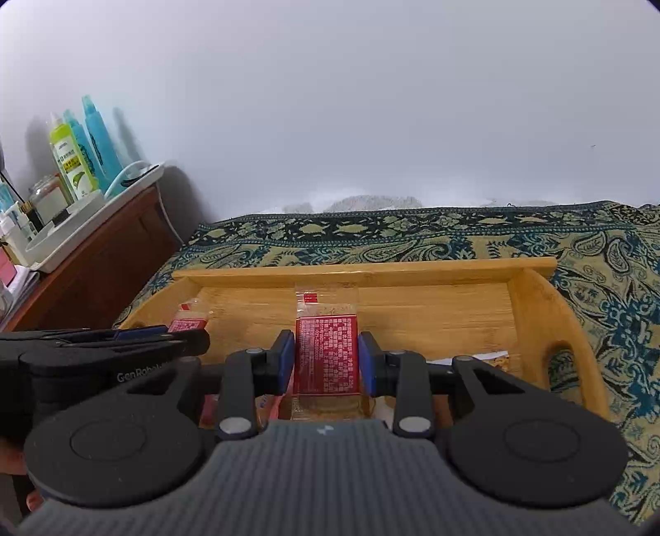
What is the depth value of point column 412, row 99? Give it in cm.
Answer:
33.7 cm
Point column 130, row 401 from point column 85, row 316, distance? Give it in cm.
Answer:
39.5 cm
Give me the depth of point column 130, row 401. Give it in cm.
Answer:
5.7 cm
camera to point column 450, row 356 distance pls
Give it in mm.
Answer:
182 mm
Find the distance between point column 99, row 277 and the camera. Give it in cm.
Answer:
35.1 cm
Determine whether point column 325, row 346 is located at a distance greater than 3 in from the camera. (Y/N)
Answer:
Y
